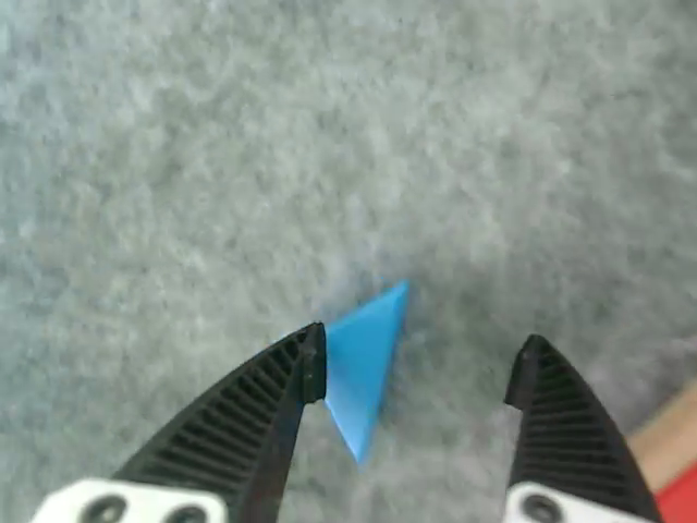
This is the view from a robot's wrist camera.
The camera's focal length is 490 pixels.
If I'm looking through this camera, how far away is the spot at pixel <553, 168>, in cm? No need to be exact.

12 centimetres

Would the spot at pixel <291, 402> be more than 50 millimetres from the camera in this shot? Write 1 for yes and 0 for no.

1

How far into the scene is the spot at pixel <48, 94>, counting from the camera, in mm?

130 millimetres

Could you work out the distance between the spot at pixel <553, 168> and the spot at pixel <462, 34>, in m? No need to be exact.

0.04 metres

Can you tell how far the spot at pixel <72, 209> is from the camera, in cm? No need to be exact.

14 centimetres

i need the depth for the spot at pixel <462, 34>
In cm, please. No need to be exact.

12 centimetres

